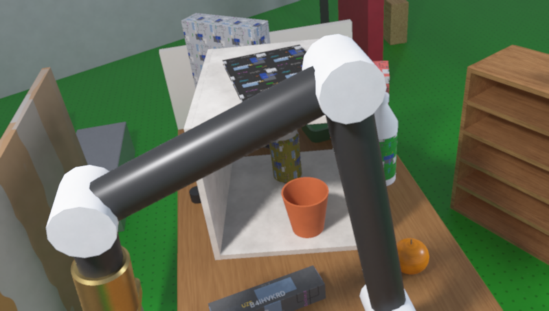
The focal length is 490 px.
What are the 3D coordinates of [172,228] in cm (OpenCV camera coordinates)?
(-47.9, 34.2, 231.9)

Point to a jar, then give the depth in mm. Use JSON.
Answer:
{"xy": [286, 158], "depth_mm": 1020}

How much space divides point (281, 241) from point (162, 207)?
164.8cm

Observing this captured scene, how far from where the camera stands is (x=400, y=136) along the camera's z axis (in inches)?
108.95

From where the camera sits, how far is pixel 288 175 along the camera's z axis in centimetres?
104.5

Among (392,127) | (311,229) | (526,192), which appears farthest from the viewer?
(526,192)

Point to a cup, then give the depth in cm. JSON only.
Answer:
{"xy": [307, 216], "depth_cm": 87.6}

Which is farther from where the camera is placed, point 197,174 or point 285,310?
point 285,310

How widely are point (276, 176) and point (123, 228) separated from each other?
1482mm

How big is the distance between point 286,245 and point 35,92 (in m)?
0.645

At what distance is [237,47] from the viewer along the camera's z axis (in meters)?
1.010

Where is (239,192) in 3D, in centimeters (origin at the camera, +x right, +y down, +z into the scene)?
(-7.4, 7.8, 105.6)

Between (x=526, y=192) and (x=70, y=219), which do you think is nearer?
(x=70, y=219)

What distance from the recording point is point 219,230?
91.6cm

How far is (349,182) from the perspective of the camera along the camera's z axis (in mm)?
508

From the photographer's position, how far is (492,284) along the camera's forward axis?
6.122 ft

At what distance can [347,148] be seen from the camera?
479 mm

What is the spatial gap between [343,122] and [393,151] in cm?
58.1

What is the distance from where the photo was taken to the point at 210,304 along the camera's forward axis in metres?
0.782
